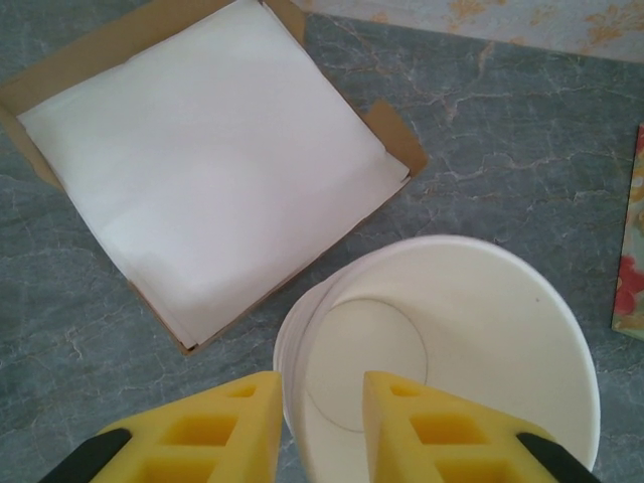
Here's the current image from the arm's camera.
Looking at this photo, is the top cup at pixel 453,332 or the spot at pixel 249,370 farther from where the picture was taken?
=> the spot at pixel 249,370
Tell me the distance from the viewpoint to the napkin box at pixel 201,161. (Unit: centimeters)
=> 28.1 centimeters
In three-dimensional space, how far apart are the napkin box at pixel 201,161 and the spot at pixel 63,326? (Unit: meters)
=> 0.149 meters
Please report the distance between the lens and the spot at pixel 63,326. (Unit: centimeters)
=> 27.2 centimeters
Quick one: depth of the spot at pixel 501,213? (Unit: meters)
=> 0.343 meters
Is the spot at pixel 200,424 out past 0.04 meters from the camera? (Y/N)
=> Y
